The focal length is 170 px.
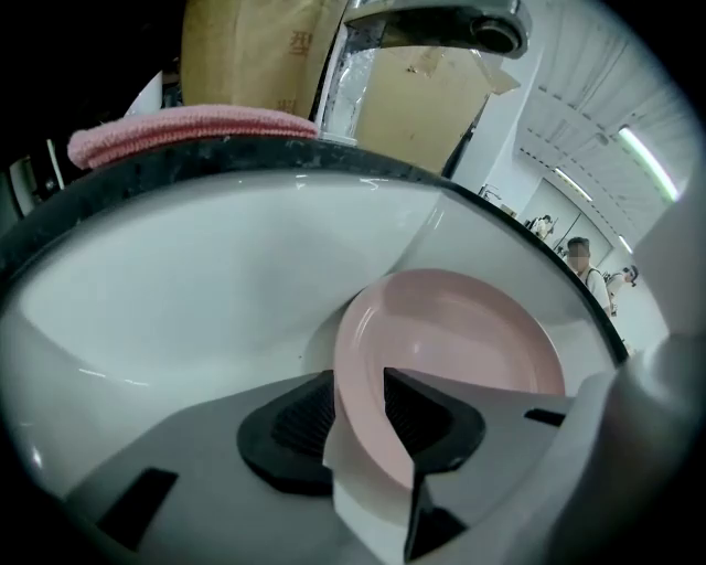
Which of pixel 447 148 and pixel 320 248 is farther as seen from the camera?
pixel 447 148

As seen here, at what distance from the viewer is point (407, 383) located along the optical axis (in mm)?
76

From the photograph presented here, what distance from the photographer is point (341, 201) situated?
0.104 metres

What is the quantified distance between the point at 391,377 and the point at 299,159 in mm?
123

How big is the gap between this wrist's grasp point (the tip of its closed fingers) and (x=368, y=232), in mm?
108

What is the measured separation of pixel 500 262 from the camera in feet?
0.723

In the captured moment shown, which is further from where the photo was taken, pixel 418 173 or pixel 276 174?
pixel 418 173

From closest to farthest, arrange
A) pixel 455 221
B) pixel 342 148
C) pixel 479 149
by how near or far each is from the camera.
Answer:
pixel 342 148
pixel 455 221
pixel 479 149

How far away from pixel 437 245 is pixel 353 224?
0.628ft

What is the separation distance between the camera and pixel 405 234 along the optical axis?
0.207 metres

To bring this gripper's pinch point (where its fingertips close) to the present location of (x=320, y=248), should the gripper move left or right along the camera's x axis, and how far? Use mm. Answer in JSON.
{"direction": "left", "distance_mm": 32}

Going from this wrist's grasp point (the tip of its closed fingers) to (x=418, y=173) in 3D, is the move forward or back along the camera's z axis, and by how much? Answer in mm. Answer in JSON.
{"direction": "forward", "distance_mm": 28}

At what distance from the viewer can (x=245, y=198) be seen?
0.060 meters

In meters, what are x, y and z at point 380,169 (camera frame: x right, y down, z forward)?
(0.017, -0.081, 0.102)

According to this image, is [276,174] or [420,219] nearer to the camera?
[276,174]

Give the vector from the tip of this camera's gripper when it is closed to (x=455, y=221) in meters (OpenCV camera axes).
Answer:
(0.159, -0.161, 0.135)

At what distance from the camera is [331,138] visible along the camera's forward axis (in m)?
0.105

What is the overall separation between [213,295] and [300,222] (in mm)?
62

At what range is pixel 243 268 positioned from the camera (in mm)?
78

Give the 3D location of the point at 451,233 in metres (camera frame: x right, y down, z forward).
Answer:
(0.160, -0.086, 0.248)

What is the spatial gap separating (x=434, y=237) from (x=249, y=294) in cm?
27.1

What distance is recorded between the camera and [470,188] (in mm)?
1045

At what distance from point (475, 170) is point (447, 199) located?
1272 mm

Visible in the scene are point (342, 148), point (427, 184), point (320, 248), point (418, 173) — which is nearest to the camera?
point (342, 148)

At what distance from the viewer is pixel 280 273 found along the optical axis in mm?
99

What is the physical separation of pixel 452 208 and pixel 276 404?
32.6cm

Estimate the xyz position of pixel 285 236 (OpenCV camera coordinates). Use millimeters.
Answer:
(-39, -27, 87)
